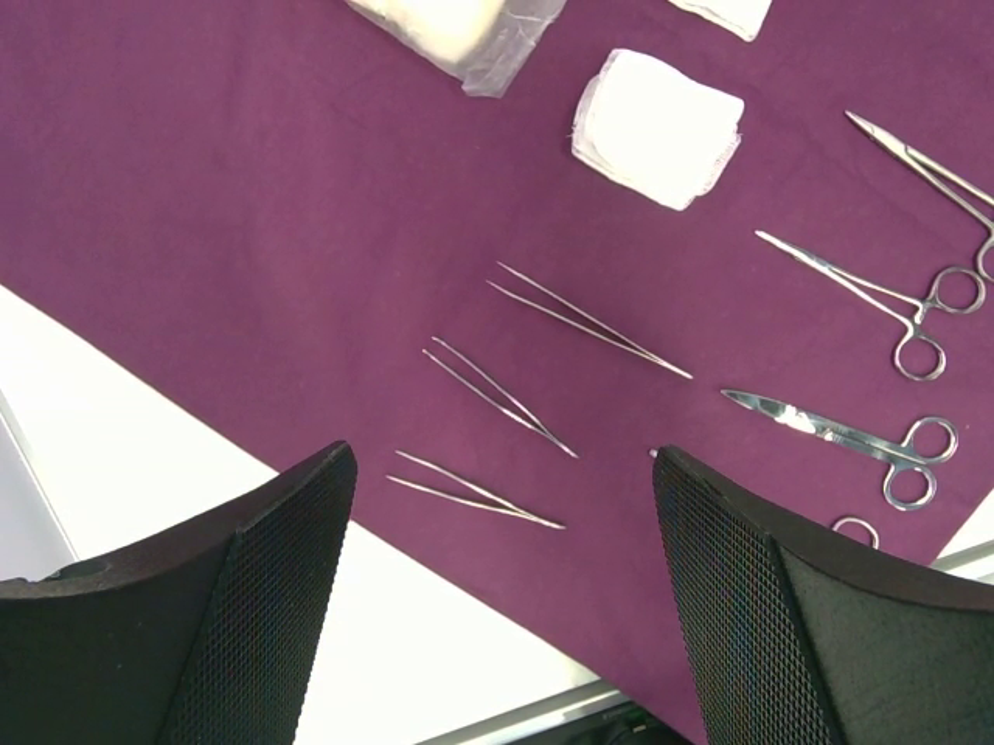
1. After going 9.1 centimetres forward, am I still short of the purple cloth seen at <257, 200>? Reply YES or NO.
YES
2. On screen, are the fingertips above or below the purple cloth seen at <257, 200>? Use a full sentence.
In the image, the fingertips are below the purple cloth seen at <257, 200>.
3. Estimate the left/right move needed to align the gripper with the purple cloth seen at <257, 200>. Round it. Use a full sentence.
To line the gripper up with the purple cloth seen at <257, 200>, it needs to move 13 centimetres to the left.
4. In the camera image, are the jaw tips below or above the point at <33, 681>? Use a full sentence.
The jaw tips appear above the point at <33, 681> in the camera image.
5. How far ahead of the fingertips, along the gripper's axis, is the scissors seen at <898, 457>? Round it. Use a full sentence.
Projected onto the approach axis, the distance from the fingertips to the scissors seen at <898, 457> comes to 10 centimetres.
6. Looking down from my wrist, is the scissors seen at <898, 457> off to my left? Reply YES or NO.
NO
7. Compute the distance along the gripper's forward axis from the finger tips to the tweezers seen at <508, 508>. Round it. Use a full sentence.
Moving straight along its axis, the tool tip reaches the level of the tweezers seen at <508, 508> after 8 centimetres.
